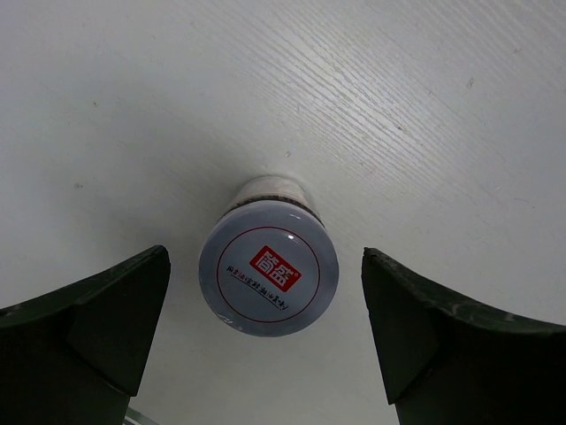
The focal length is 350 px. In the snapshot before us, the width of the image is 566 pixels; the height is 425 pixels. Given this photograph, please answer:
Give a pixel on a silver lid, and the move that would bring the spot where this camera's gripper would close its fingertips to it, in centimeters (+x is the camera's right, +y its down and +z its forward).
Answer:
(268, 278), offset (0.2, 1.0, -0.3)

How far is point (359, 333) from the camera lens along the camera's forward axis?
10.19 inches

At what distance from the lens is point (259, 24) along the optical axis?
209 millimetres

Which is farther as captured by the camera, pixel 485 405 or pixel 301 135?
pixel 301 135

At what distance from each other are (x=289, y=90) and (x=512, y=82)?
0.141m

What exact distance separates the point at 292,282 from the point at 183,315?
0.138 m

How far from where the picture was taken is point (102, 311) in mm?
93

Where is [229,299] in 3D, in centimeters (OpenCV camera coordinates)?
(-2.0, 3.6, 15.0)

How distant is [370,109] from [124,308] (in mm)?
184

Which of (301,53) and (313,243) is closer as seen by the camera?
(313,243)

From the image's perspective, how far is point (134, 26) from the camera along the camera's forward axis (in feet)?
0.686

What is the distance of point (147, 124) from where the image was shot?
223 mm

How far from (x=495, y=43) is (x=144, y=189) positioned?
24.2 centimetres

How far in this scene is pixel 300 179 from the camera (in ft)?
0.760

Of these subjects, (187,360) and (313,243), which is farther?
(187,360)

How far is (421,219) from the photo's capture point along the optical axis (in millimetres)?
239

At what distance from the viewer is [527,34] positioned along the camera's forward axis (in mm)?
211

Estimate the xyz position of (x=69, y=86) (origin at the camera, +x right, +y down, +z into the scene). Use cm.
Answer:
(-13.1, -8.2, 21.7)
